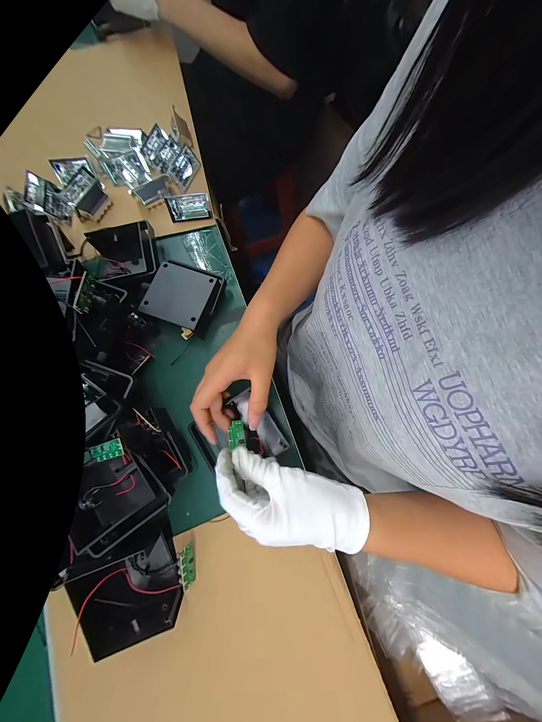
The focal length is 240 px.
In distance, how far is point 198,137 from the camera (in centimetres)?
76.5

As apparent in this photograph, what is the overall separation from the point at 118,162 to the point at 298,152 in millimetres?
828

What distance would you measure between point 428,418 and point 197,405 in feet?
0.65

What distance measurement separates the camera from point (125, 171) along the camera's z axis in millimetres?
404

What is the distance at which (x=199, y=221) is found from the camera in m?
0.40

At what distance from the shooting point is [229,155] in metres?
0.85

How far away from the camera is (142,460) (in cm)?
25.1

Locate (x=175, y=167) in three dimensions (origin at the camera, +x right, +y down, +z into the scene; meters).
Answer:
(-0.166, -0.336, 0.424)

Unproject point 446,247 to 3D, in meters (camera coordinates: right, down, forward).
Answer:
(0.117, -0.076, 0.164)

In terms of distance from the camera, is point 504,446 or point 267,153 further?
point 267,153

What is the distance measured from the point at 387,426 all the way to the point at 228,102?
0.89m

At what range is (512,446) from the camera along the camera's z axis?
147mm

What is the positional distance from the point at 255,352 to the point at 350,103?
1240 millimetres

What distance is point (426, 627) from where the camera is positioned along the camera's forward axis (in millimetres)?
448

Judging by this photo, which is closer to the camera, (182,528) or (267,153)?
(182,528)

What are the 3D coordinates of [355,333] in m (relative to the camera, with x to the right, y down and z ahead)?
(0.077, -0.025, 0.222)

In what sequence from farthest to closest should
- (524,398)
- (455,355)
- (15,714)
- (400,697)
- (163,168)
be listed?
(15,714) → (400,697) → (163,168) → (455,355) → (524,398)

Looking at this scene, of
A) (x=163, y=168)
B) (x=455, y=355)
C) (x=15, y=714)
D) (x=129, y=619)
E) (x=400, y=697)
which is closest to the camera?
(x=455, y=355)

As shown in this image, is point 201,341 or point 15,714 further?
point 15,714

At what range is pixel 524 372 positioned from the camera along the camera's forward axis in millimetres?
141

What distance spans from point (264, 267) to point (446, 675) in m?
1.30

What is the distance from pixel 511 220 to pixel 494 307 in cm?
4.7

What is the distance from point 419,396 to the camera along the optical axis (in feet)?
0.60
